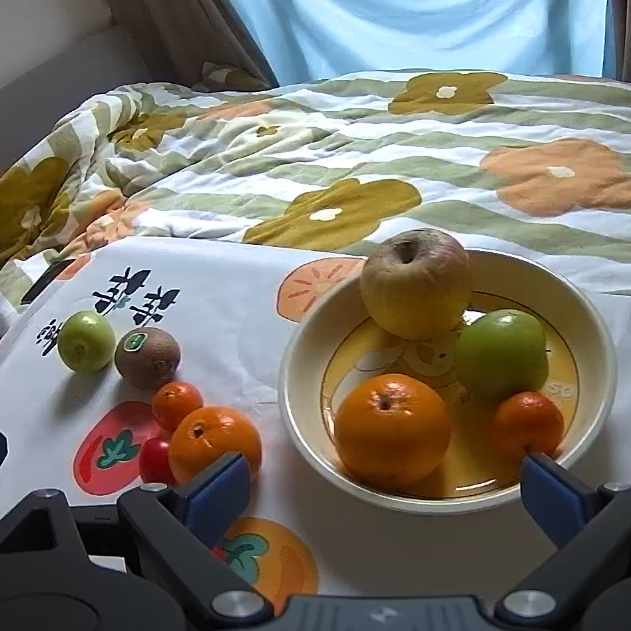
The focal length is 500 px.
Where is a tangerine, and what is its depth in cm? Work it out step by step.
Pixel: (391, 427)
Endpoints: (334, 431), (449, 431)
Size in the image = 449 - 334 = 115 px
Actual size: about 5.9 cm
Distance = focal length * actual size / size in the image = 500 * 5.9 / 115 = 25.7 cm
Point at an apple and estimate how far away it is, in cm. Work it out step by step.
Pixel: (417, 277)
Endpoints: (360, 283), (470, 283)
Size in the image = 470 - 360 = 110 px
Actual size: about 6.8 cm
Distance = focal length * actual size / size in the image = 500 * 6.8 / 110 = 30.9 cm
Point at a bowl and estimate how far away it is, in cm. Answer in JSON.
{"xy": [321, 367], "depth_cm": 32.5}
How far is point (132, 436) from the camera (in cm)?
32.9
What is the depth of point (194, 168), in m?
1.098
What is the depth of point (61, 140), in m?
0.940
